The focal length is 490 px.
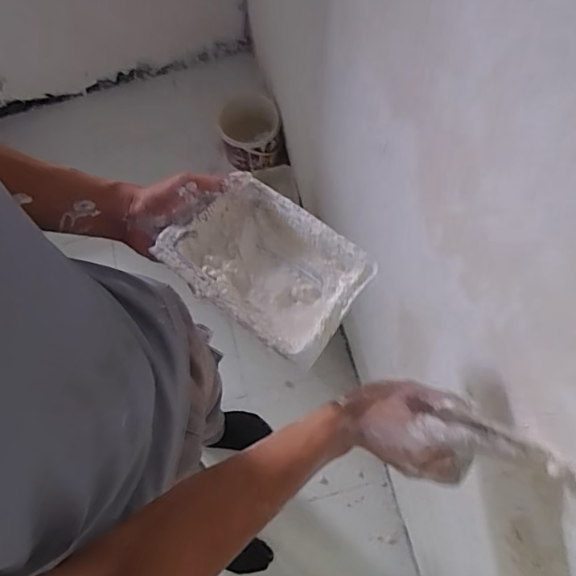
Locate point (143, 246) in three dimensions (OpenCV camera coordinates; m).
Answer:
(-0.143, -0.041, 0.487)

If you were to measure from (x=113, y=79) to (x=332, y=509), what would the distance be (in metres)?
1.46

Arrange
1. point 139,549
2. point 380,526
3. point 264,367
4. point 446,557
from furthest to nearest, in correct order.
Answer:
point 264,367 > point 380,526 > point 446,557 > point 139,549

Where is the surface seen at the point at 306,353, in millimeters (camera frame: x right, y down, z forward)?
(16, 57, 432)

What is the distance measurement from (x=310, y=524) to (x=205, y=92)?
50.29 inches

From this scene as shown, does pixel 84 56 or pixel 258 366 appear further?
pixel 84 56

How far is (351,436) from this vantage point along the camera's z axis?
43.9cm

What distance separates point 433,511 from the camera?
1097 mm

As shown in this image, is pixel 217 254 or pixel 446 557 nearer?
pixel 217 254

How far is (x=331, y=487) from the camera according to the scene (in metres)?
1.25

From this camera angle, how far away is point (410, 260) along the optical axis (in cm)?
61.3

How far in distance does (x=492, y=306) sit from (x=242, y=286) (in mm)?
228

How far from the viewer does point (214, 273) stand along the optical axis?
46.4 centimetres

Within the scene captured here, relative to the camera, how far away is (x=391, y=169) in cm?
84.0

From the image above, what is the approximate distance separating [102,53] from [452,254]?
1604mm

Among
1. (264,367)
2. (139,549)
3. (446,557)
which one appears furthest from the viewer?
(264,367)

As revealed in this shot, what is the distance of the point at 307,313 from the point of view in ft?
1.52

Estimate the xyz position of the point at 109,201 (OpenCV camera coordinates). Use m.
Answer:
(-0.170, -0.083, 0.471)

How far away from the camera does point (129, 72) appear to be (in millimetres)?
1597

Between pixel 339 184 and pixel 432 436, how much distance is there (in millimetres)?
672

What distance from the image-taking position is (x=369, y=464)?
49.24 inches

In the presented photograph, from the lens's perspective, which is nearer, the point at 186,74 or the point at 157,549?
the point at 157,549

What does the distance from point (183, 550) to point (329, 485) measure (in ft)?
3.07
